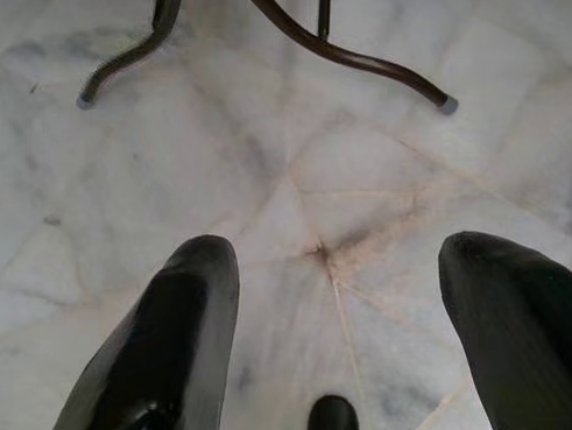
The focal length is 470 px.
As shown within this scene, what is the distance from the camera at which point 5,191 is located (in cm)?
83.8

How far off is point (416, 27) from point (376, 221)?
36.8cm

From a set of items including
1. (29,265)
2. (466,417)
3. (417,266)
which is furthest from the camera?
(29,265)

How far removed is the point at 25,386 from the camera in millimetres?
704

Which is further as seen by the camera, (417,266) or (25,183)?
(25,183)

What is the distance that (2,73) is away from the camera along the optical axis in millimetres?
905

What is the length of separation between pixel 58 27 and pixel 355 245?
0.711m

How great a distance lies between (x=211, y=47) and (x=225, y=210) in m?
0.322

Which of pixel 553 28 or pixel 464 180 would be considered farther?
pixel 553 28

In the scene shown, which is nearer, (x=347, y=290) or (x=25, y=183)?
(x=347, y=290)

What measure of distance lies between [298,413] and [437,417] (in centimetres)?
18.2

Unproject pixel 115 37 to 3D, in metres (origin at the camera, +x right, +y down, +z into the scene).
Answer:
(-0.319, -0.331, 0.894)

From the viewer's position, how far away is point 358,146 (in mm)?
743

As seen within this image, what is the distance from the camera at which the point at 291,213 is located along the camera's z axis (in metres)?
0.721

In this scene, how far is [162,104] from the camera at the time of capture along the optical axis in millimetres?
843

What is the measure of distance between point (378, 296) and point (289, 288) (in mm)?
127

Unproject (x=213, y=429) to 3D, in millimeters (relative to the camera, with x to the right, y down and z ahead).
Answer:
(-12, 34, 74)

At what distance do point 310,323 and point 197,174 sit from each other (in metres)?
0.307

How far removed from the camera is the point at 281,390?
2.101 feet

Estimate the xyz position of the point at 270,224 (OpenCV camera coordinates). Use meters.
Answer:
(-0.024, 0.016, 0.721)

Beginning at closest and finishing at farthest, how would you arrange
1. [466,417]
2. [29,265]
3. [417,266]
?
[466,417]
[417,266]
[29,265]

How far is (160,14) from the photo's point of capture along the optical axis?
724 mm

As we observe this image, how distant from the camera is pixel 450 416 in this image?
598 mm
